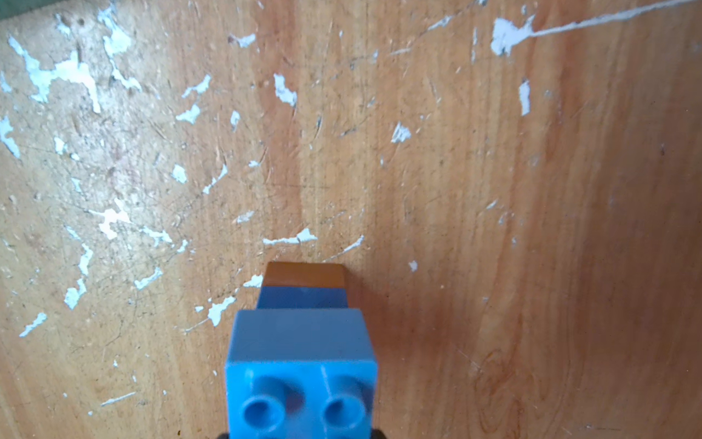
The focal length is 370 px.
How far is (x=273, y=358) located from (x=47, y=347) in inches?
6.05

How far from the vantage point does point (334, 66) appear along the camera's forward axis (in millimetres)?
130

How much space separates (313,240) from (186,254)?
0.175 ft

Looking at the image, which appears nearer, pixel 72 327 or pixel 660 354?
pixel 72 327

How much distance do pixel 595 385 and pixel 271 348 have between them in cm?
17.2

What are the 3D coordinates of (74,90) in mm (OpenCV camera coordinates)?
(-101, -44, 123)

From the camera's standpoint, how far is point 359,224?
5.83 inches

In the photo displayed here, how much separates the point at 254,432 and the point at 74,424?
16.5 centimetres

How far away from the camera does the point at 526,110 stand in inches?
5.56

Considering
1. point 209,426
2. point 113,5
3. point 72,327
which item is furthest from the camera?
point 209,426

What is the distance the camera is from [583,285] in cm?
16.5

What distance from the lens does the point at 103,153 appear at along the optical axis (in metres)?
0.130

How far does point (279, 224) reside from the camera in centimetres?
14.5

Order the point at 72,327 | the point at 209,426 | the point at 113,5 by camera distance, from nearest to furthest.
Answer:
the point at 113,5
the point at 72,327
the point at 209,426

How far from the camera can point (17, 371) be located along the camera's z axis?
0.155 m

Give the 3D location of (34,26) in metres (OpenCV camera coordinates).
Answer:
(-0.110, -0.062, 0.116)

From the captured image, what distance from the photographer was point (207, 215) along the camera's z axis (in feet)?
0.463

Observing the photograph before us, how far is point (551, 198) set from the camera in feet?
0.499

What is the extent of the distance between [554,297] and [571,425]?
6.9 centimetres

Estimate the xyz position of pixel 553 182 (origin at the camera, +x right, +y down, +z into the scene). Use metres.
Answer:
(0.074, -0.012, 0.150)

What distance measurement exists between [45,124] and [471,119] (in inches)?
6.17

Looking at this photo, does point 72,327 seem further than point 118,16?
Yes

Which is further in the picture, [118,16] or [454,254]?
[454,254]
